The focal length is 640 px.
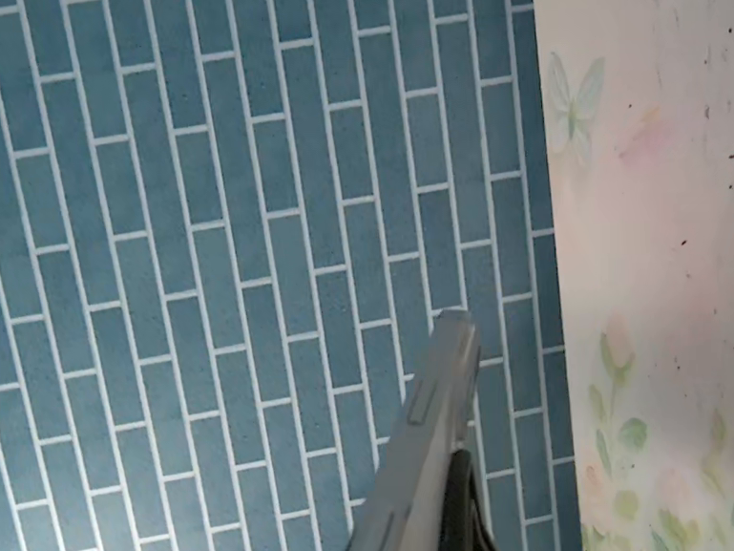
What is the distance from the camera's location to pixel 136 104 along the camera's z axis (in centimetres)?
68.4

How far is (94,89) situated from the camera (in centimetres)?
67.8

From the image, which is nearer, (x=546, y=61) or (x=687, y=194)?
(x=687, y=194)

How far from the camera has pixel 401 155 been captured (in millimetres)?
726

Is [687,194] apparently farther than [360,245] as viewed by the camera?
No

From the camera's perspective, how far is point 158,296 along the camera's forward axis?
686 millimetres

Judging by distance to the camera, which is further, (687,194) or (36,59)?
(36,59)

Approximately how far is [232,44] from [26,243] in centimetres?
28.7

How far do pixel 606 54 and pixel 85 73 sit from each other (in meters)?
0.489

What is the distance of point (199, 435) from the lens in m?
0.693

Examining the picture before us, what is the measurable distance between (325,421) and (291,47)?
372 mm

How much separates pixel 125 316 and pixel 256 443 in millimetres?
192

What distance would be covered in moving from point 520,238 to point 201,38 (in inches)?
15.35

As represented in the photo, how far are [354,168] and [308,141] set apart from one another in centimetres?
5.5

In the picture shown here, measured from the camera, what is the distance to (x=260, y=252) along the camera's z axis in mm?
703

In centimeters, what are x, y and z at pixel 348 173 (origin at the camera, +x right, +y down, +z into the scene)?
(-2.2, -9.5, 71.8)

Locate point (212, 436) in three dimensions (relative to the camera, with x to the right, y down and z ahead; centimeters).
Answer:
(-17.4, 17.1, 69.5)

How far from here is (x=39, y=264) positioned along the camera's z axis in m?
0.668

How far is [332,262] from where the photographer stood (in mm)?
716

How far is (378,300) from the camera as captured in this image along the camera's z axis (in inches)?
28.47

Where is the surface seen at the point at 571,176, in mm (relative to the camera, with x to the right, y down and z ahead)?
(190, -81, 645)
